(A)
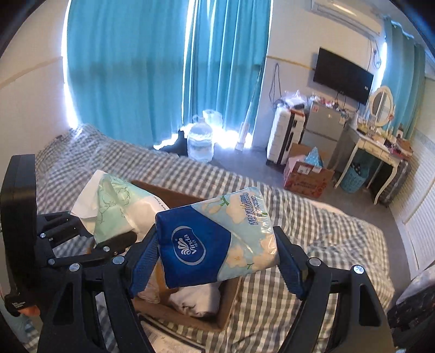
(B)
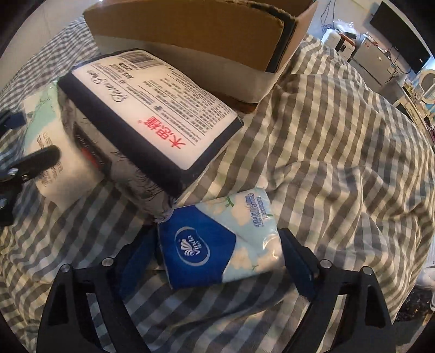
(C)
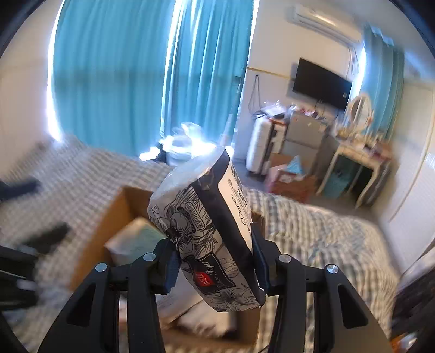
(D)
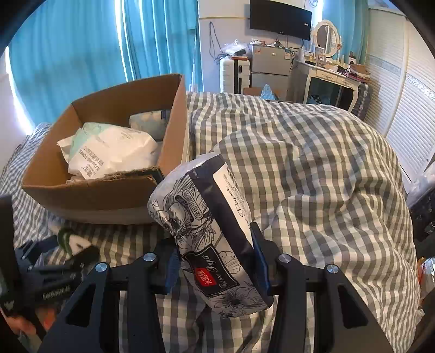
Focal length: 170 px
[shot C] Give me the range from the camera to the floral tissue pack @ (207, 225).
Somewhere near 8 centimetres.
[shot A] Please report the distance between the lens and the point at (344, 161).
The camera is 138 centimetres from the point at (344, 161).
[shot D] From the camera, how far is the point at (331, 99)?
The point at (331, 99) sits about 148 centimetres away.
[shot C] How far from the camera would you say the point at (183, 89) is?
Maybe 179 centimetres.
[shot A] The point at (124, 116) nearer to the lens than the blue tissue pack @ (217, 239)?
No.
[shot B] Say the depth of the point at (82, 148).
Maybe 6 centimetres.
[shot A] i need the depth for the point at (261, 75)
154 centimetres, roughly.
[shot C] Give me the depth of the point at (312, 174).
About 171 centimetres.
